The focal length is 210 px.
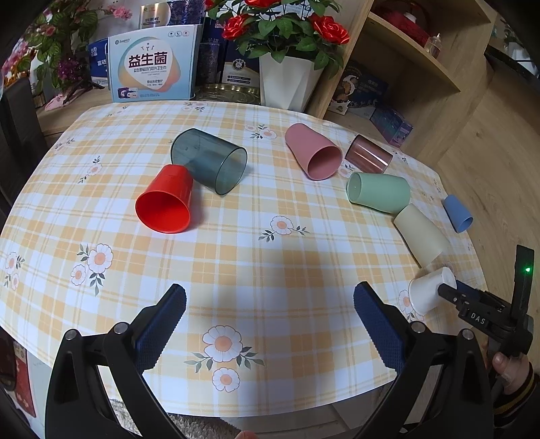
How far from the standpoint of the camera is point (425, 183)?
516mm

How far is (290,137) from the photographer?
359 mm

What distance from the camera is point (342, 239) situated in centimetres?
29.2

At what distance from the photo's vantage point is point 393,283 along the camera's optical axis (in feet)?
0.88

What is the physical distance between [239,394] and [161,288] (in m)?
0.14

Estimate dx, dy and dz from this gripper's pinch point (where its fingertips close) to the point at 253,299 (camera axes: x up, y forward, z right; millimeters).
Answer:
(-46, 83, -16)

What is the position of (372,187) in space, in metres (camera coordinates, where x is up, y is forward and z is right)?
(0.060, 0.306, 0.169)

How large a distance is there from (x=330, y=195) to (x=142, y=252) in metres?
0.30

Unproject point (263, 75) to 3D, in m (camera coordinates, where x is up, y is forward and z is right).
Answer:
(0.374, 0.427, -0.012)

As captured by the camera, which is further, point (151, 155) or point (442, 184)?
point (442, 184)

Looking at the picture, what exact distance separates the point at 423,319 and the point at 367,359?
0.453ft

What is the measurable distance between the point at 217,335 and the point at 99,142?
41.4 centimetres

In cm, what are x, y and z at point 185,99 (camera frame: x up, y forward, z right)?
(36.6, 49.4, -24.5)

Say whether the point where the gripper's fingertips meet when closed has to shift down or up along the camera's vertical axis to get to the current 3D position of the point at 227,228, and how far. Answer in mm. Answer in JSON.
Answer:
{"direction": "up", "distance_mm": 29}

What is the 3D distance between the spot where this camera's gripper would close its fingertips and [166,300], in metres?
0.07

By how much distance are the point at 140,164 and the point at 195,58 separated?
0.39 m

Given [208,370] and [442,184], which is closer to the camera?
[208,370]

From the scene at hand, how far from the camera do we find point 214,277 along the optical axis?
216 millimetres

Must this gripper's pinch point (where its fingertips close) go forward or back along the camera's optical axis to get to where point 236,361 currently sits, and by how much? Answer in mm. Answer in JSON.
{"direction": "forward", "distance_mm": 40}

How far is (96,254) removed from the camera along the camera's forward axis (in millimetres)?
186

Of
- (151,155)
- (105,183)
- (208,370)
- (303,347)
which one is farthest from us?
(151,155)

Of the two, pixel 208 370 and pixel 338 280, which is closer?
pixel 208 370

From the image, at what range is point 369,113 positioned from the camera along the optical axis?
2.400 feet

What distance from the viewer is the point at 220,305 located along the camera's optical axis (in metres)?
0.20

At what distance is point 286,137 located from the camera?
0.37 m

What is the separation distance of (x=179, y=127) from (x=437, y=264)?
604 millimetres

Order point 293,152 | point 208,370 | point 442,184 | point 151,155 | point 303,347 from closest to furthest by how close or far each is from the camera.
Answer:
point 208,370 < point 303,347 < point 151,155 < point 293,152 < point 442,184
